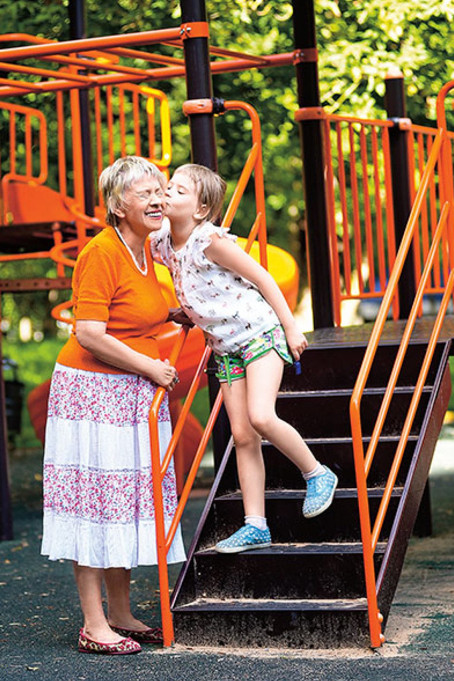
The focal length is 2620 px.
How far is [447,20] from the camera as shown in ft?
89.2

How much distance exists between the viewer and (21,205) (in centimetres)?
2245

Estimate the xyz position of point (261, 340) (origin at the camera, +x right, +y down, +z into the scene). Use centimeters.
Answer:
(14, 0, 1049)

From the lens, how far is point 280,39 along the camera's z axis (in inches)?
1134

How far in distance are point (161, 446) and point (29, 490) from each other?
1329cm

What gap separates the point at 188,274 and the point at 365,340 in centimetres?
250

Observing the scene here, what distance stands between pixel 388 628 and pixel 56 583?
3.56 metres

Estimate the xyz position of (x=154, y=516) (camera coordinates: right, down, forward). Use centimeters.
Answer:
(-29, 69, 1034)

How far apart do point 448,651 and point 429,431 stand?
5.49 feet

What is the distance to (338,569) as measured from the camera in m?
10.4

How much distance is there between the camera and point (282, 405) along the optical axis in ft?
40.0

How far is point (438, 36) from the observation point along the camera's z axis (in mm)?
27302

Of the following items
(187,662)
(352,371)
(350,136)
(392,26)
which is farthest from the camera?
(392,26)

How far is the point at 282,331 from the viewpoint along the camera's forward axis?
34.9 ft

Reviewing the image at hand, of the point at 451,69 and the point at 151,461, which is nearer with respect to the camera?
the point at 151,461

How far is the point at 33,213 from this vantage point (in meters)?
22.7

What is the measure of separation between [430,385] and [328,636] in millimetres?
2152

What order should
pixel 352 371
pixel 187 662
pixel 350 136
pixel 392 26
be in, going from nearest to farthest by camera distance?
pixel 187 662 → pixel 352 371 → pixel 350 136 → pixel 392 26

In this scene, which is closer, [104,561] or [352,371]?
[104,561]

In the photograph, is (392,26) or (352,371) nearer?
(352,371)

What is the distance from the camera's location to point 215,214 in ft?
35.1

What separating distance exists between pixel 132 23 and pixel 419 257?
10603 millimetres

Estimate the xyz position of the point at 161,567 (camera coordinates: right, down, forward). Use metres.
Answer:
(-0.26, 0.90, 10.34)
